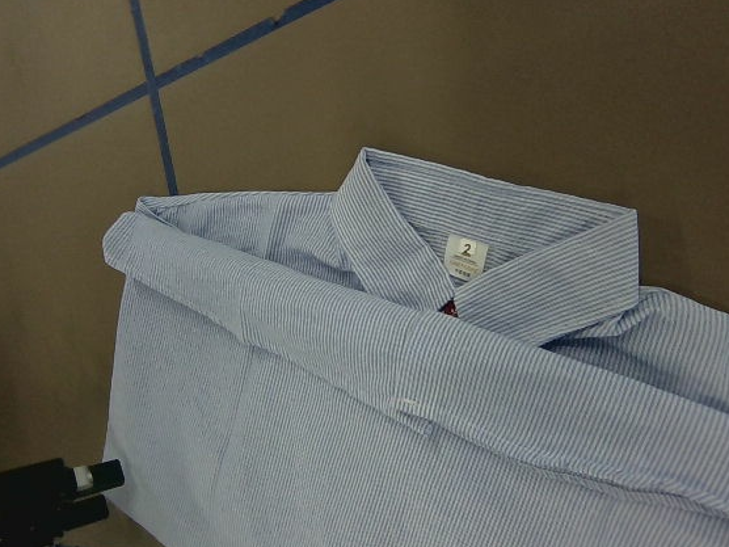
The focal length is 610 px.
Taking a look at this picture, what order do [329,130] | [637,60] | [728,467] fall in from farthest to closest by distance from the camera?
[329,130] → [637,60] → [728,467]

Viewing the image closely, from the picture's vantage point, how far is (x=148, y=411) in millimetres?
487

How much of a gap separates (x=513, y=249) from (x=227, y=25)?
10.13 inches

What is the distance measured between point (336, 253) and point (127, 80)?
24.1 cm

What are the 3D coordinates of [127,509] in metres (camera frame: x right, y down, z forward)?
(-0.202, 0.202, 0.515)

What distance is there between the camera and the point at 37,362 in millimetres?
589

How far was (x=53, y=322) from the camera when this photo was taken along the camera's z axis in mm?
568

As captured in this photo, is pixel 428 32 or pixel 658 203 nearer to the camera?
pixel 658 203

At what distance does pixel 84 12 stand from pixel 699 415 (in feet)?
1.74

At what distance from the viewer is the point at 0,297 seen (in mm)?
611

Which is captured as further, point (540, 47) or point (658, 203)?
point (540, 47)

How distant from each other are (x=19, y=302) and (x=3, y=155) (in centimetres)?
14.2

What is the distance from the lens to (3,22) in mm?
567

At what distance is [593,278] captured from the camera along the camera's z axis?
303 millimetres

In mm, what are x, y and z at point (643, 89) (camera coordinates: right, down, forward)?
(137, -90, 299)

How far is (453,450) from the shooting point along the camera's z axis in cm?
35.2

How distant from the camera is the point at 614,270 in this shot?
0.30 metres

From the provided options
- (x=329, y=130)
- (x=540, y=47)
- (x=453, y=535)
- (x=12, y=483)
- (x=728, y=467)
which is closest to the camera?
(x=728, y=467)

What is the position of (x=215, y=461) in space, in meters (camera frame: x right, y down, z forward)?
(-0.111, 0.141, 0.452)

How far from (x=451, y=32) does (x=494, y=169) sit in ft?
0.27

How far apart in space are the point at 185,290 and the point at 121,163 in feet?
0.45

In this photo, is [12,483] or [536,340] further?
[12,483]

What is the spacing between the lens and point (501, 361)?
314 millimetres
